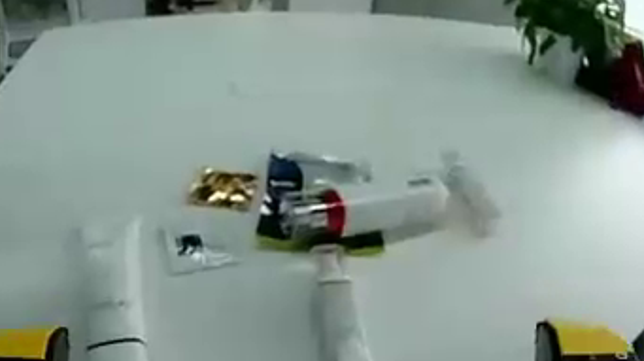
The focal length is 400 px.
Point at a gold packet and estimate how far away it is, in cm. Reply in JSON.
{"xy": [229, 189], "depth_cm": 41.0}
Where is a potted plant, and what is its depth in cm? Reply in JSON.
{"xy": [569, 23], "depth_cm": 81.0}
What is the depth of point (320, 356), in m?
0.255
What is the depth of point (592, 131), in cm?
64.8
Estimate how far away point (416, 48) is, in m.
0.973
